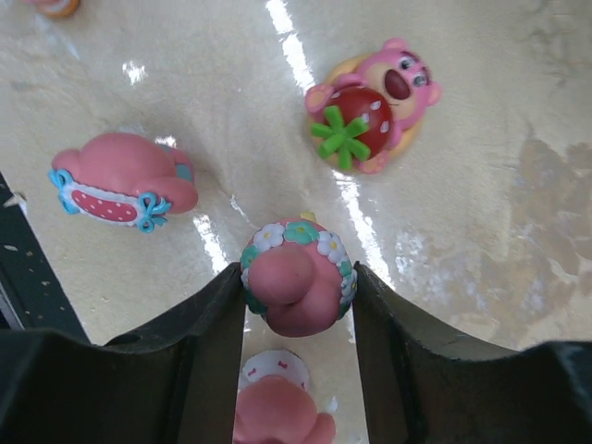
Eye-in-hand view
> How far away does the spot at (101, 314) sit from the point where this was shot? Reply in plain English.
About 19.8 centimeters from the camera.
> How far away does the spot at (502, 191) sit from the point where this was shot? Reply in plain English.
About 20.0 centimeters from the camera.
> How far away does the spot at (344, 133) sit from the point where this was shot? Reply in plain English.
About 14.1 centimeters from the camera.
> How far away does the spot at (429, 265) sit from the point where this was shot? Reply in plain English.
About 20.3 centimeters from the camera.
> How far away does the spot at (267, 168) sit from the point where this was shot? Reply in plain English.
About 19.3 centimeters from the camera.
> How far away does the spot at (193, 160) sit from the point where this was shot? Reply in plain English.
About 19.1 centimeters from the camera.
> how far away is the spot at (404, 36) from the camera in this shot
Reply in plain English.
18.9 centimeters, roughly.
> Now find how far the spot at (101, 314) is from the spot at (429, 265). Reply in plain English.
Best guess: 18.3 centimeters.
